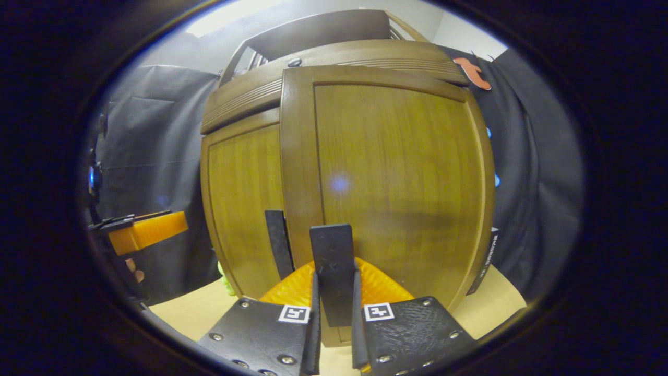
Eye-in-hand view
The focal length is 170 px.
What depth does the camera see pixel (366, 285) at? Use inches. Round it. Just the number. 4
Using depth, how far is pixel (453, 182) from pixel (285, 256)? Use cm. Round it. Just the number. 25
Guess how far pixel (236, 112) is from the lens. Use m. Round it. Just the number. 0.26
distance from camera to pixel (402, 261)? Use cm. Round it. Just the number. 16
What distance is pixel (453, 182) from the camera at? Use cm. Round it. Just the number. 16
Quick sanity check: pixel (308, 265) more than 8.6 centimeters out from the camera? Yes.
